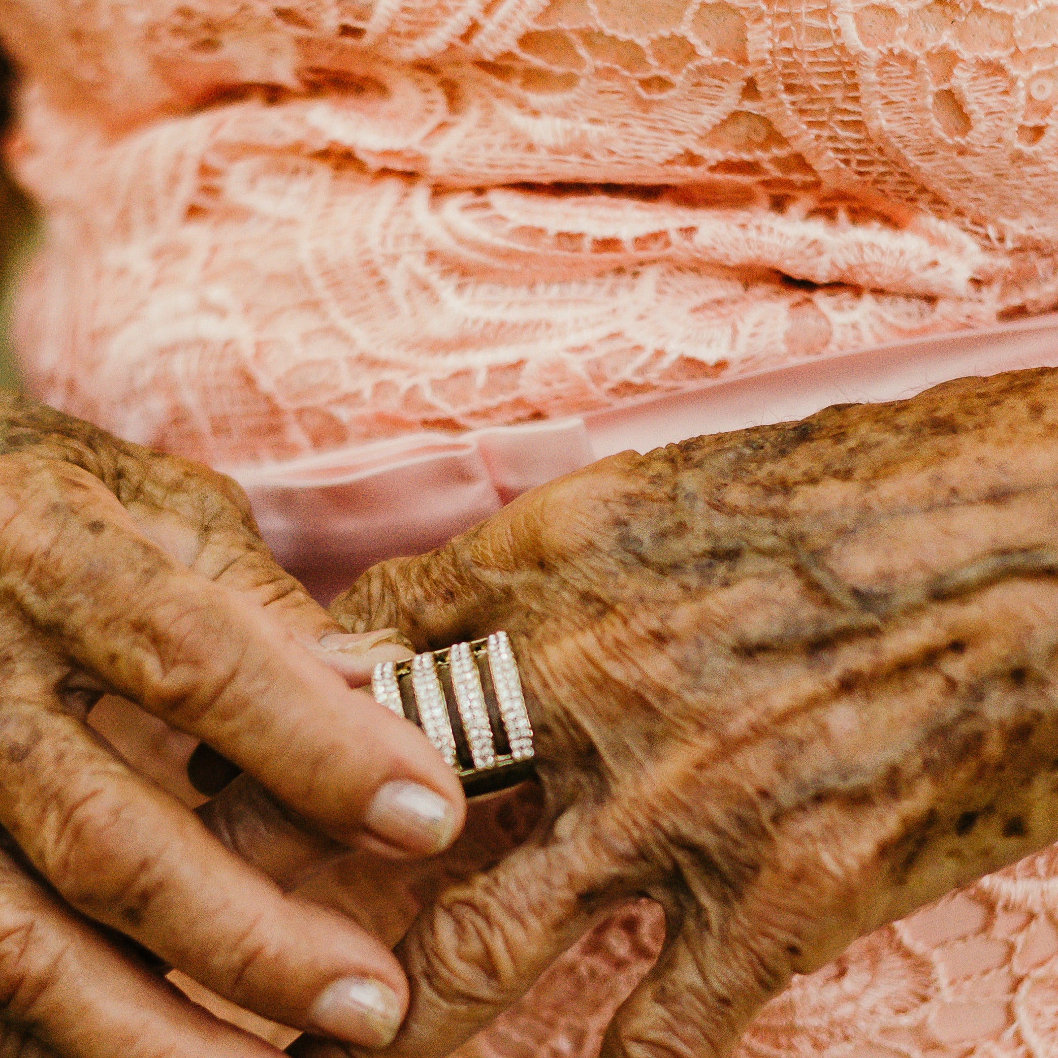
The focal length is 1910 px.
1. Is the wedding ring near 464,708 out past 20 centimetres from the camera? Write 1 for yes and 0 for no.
1
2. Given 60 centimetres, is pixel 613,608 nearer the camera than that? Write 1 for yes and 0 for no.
1
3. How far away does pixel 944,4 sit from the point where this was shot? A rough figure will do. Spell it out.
twenty-six centimetres
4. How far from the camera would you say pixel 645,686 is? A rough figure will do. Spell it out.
twenty-six centimetres
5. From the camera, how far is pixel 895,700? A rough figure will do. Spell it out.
twenty-six centimetres
